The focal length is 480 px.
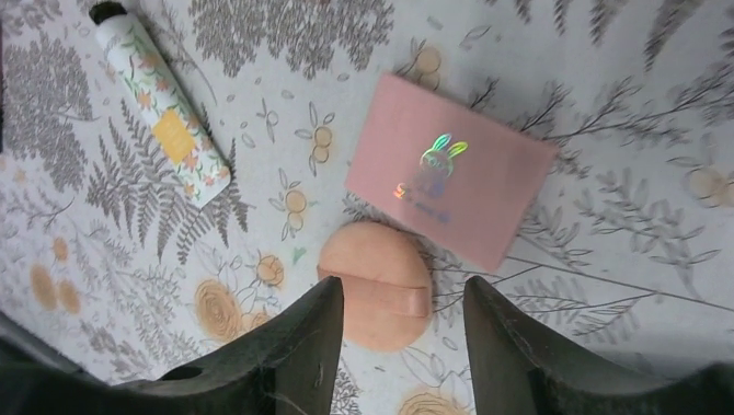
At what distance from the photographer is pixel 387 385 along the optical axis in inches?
8.87

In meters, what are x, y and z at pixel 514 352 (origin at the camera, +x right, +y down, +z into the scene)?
(0.026, 0.026, 0.082)

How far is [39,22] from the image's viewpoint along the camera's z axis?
13.10 inches

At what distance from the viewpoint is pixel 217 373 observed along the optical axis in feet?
0.25

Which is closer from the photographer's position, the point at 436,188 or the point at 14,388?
the point at 14,388

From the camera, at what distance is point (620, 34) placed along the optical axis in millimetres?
147

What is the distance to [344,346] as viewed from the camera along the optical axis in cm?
23.6

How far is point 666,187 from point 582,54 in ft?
0.17

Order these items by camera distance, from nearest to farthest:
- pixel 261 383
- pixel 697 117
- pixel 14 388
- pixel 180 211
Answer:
1. pixel 14 388
2. pixel 261 383
3. pixel 697 117
4. pixel 180 211

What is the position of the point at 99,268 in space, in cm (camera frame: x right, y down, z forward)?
(-19.1, 4.4, 35.2)

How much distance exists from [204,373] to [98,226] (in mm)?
312

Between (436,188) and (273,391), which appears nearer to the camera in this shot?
(273,391)

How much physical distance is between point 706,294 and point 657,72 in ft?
0.24

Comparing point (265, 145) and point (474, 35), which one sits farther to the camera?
point (265, 145)

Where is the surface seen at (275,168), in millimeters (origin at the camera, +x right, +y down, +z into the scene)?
(-45, -19, 240)

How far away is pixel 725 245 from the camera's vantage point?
0.14 m

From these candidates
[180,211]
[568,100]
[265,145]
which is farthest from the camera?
[180,211]

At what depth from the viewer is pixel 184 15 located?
0.840ft

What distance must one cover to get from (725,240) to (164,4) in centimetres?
27.8

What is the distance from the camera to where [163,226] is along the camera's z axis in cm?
30.0

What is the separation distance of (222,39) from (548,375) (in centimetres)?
22.8

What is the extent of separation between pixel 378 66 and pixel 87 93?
8.64 inches

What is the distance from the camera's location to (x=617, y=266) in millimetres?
159
